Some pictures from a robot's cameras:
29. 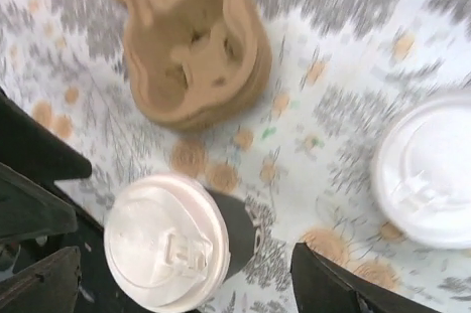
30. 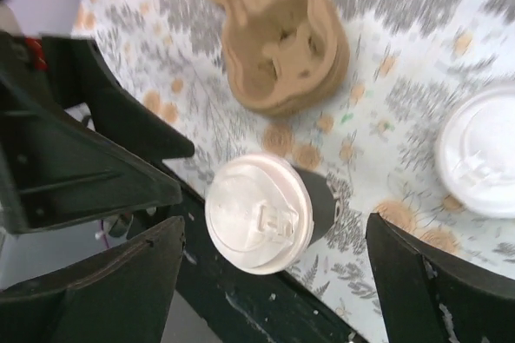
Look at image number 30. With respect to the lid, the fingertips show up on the left side of the frame.
